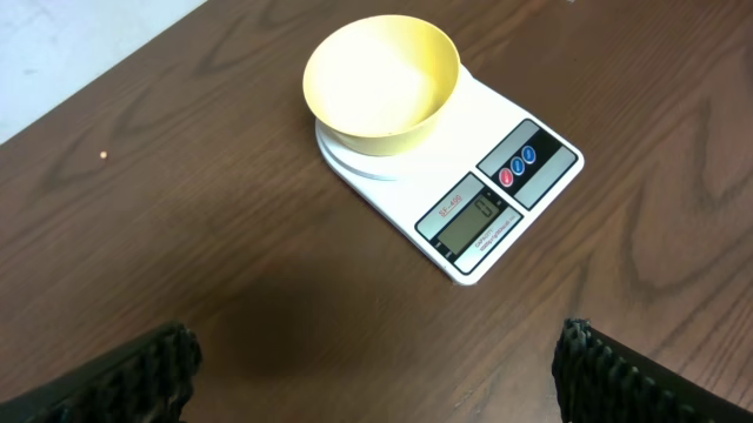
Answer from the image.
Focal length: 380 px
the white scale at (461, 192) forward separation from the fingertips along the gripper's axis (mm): 208
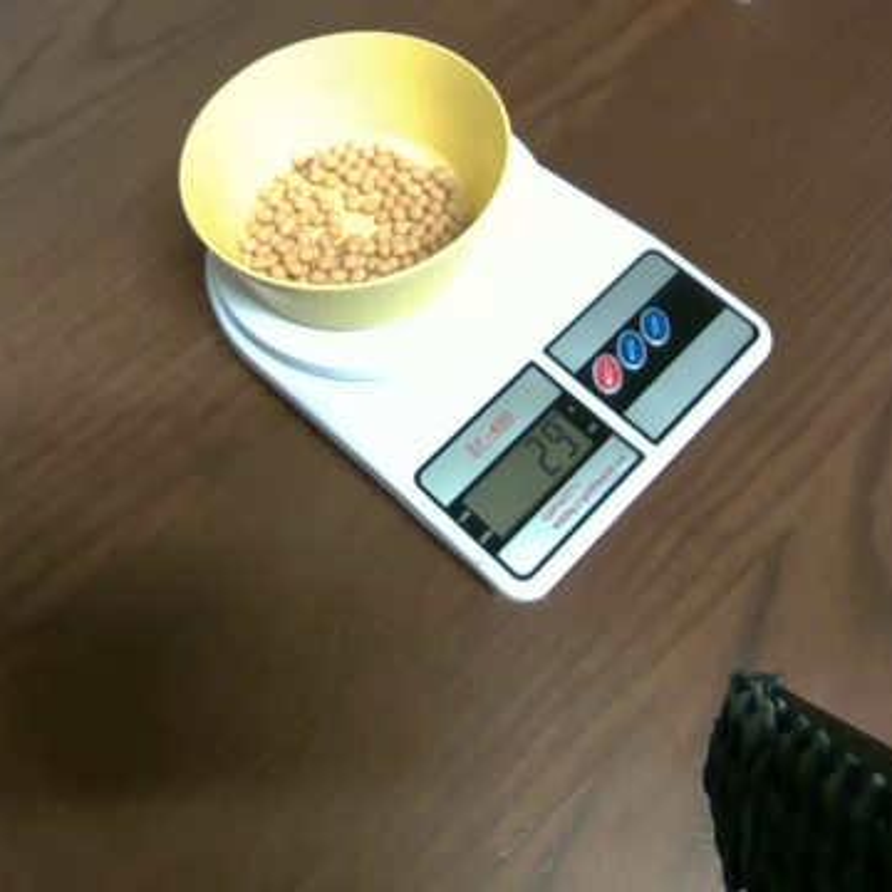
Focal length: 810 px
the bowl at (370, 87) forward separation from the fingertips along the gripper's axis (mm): 282
